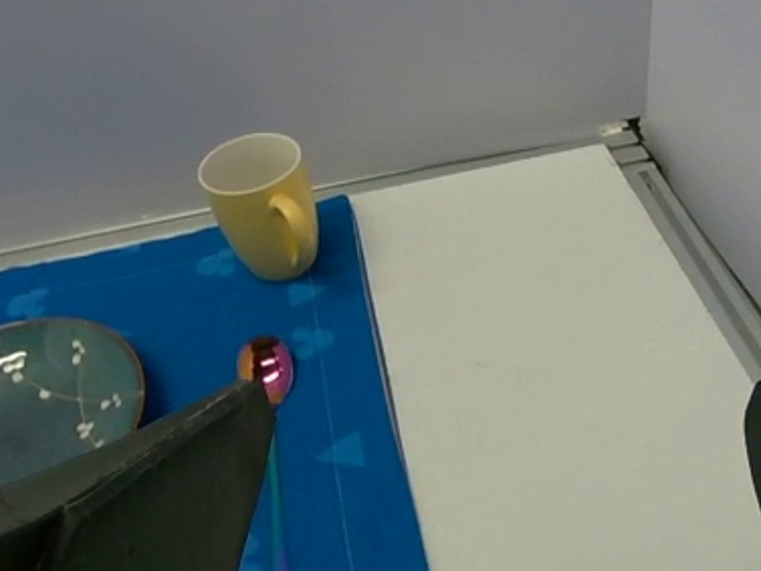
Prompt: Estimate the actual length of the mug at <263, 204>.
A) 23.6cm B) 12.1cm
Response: B

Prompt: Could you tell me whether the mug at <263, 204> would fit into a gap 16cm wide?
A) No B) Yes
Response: B

